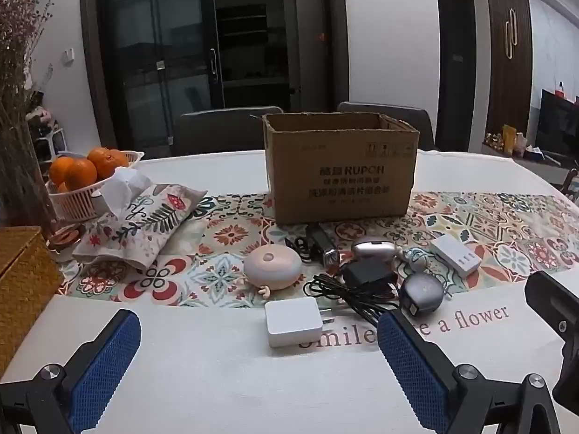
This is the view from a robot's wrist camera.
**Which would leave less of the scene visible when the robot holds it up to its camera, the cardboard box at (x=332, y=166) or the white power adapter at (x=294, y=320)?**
the cardboard box

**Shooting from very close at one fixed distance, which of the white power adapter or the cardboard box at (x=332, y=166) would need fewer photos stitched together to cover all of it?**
the white power adapter

